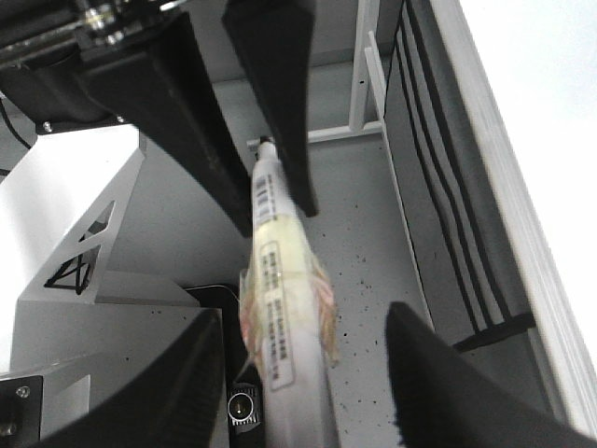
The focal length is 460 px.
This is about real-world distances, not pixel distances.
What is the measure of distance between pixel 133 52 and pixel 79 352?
1.690 ft

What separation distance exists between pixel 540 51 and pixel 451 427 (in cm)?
28.0

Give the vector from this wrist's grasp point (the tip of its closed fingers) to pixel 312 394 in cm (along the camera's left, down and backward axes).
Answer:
(-0.1, 0.4, 2.6)

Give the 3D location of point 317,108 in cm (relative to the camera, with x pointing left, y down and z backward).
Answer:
(-4.4, -30.5, -132.2)

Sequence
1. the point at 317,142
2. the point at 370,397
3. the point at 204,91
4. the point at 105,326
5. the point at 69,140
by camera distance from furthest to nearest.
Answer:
the point at 317,142, the point at 370,397, the point at 105,326, the point at 69,140, the point at 204,91

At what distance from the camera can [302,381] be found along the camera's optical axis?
93 mm

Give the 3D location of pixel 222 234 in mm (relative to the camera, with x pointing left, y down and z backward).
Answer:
(209, 54, -1195)

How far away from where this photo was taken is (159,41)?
0.361ft

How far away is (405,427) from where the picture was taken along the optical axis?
92mm

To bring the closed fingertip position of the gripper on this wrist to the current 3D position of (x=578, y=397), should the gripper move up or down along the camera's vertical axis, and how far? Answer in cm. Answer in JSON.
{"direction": "down", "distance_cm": 6.4}

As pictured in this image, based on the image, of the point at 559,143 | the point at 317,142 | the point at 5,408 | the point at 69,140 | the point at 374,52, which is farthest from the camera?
the point at 317,142

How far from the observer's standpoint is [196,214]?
1222 millimetres

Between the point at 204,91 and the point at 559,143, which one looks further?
the point at 559,143

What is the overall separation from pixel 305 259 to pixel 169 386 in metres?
0.05

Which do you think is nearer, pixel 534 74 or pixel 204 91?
pixel 204 91

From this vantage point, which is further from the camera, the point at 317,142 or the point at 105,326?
the point at 317,142

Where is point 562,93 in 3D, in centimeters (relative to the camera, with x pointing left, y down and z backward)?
(-15.2, -7.0, -26.9)

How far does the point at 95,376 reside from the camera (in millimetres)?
547

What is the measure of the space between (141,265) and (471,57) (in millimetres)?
1036

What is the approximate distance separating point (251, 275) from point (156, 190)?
1.20 m

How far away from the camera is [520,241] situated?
27.6 cm

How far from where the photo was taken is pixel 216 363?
98 mm

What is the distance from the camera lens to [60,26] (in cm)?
11.9

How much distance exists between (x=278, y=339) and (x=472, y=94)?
0.27 meters

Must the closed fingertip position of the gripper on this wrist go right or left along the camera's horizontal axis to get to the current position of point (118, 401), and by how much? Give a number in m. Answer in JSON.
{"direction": "left", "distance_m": 0.030}

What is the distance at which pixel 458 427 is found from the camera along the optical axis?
0.216ft

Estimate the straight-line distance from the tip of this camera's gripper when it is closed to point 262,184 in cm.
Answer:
5.2
